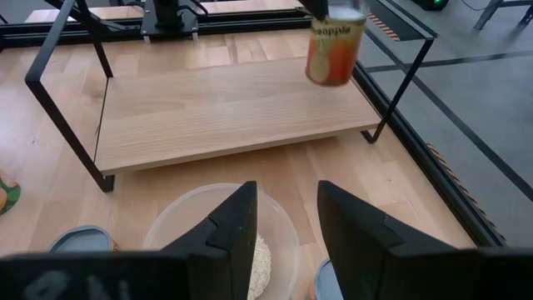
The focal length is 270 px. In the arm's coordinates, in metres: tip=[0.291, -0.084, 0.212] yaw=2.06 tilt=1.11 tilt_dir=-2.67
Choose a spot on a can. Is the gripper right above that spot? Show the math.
Can: pixel (335, 48)
Spot straight below the gripper: below the picture
Error right in the picture ~ 0.076 m
Error up in the picture ~ 0.262 m
Picture right, in the arm's axes = (cos(yaw), sin(yaw)) = (cos(2.06), sin(2.06)) = (-0.470, 0.883)
Picture up, in the arm's axes = (-sin(yaw), cos(yaw)) = (-0.883, -0.470)
Move = error right * picture right + error up * picture up = 0.076 * (-0.470, 0.883) + 0.262 * (-0.883, -0.470) = (-0.267, -0.056) m
Target = tip + move = (0.291, -0.084) + (-0.267, -0.056) = (0.024, -0.140) m
Length of the move = sqrt((-0.267)**2 + (-0.056)**2) = 0.273 m
Lined up (within 0.02 m)? 0.273 >= 0.02, so no
